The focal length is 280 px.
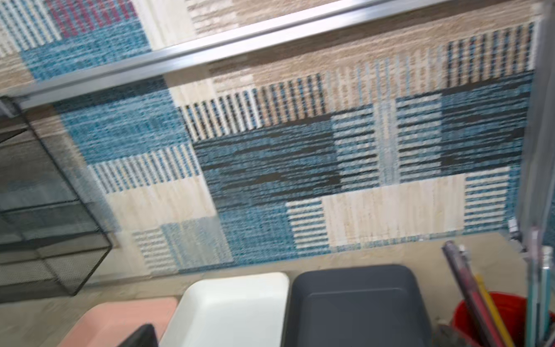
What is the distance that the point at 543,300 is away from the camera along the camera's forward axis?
22.7 centimetres

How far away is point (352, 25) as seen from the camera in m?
0.402

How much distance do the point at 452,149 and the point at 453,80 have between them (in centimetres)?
10.8

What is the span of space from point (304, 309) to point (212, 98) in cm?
35.2

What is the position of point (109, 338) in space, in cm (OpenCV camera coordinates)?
(-29.0, 27.0, 49.3)

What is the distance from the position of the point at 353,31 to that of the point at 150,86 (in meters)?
0.330

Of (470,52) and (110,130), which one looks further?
(110,130)

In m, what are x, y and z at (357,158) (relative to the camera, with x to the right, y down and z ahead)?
(0.142, -0.023, 0.484)

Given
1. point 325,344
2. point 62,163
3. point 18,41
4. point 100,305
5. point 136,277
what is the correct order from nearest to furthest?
point 325,344
point 18,41
point 100,305
point 62,163
point 136,277

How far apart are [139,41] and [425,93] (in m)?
0.444

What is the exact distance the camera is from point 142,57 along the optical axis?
0.422 m

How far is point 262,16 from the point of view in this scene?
409 millimetres

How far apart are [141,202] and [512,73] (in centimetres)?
67.2

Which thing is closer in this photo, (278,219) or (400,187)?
(400,187)

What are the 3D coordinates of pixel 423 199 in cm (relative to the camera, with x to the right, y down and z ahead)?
(27.0, 4.6, 49.6)

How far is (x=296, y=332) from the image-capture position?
0.396 m

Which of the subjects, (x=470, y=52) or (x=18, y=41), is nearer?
(x=470, y=52)

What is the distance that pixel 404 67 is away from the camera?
41.5cm

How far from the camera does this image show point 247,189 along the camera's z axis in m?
0.535

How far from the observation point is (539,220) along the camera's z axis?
0.445 m

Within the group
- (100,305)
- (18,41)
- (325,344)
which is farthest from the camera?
(100,305)

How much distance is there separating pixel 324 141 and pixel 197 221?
0.297 meters

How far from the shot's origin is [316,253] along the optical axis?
1.879 ft
